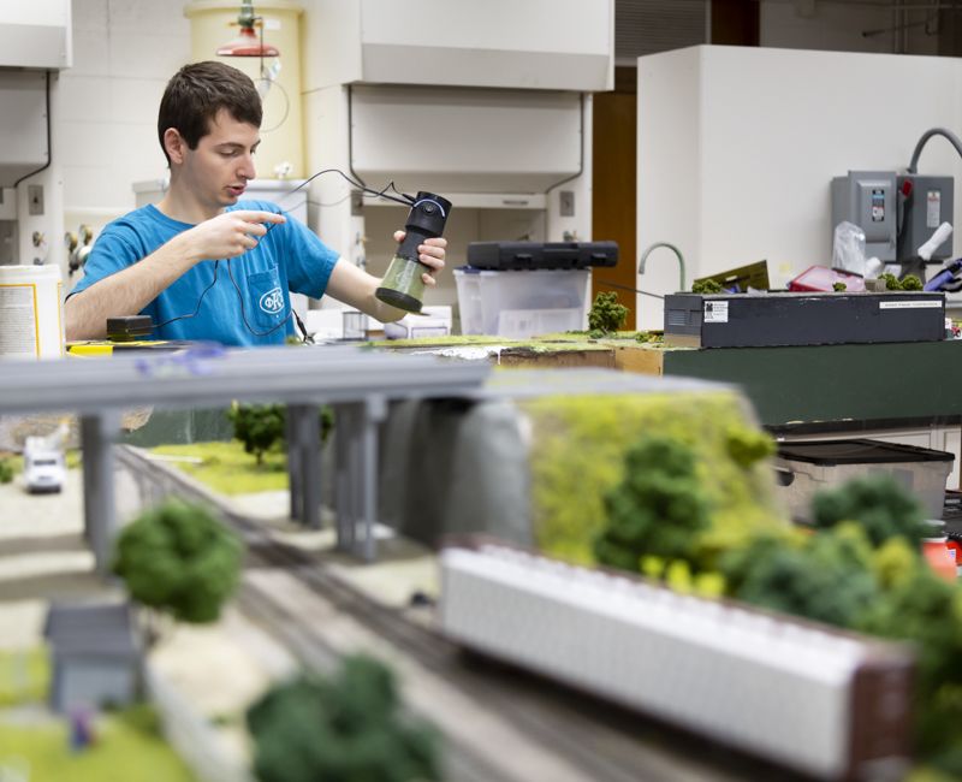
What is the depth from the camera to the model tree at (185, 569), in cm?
127.9
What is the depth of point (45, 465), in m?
1.980
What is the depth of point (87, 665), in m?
1.165
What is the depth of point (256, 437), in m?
2.170
